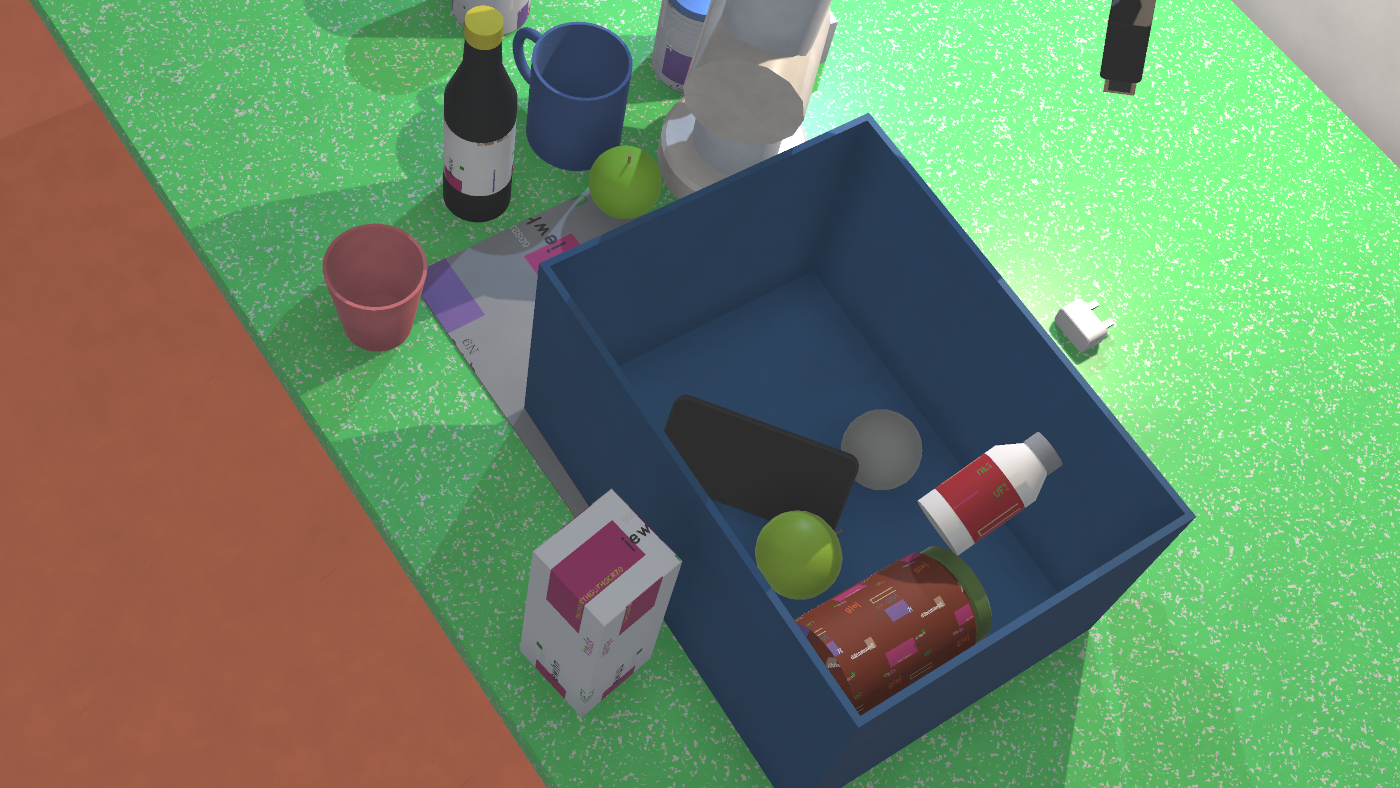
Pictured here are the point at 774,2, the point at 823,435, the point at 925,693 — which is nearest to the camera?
the point at 925,693

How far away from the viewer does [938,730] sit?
1320 millimetres

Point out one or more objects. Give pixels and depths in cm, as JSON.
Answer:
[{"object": "ball", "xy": [883, 448], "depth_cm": 135.7}, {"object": "box", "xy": [596, 601], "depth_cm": 112.4}]

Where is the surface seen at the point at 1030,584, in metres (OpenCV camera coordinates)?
(0.272, 0.157, 1.387)

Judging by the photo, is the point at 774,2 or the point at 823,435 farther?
the point at 823,435

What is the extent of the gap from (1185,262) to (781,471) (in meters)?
0.481

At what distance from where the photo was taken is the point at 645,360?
1439 millimetres

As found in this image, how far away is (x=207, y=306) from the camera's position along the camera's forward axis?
7.911ft

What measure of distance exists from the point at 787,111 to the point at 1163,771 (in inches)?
24.00

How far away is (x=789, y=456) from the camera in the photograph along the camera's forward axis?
4.451ft

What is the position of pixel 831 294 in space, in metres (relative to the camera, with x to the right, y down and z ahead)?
(0.117, -0.088, 1.496)

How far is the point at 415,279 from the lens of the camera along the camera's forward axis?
4.562 feet

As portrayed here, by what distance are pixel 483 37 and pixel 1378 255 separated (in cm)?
88.7

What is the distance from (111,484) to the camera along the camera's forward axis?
2261 millimetres

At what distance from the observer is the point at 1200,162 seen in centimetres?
163.9

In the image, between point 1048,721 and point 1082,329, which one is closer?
point 1048,721

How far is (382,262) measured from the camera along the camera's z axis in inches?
55.26

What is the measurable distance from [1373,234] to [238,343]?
151.3 centimetres
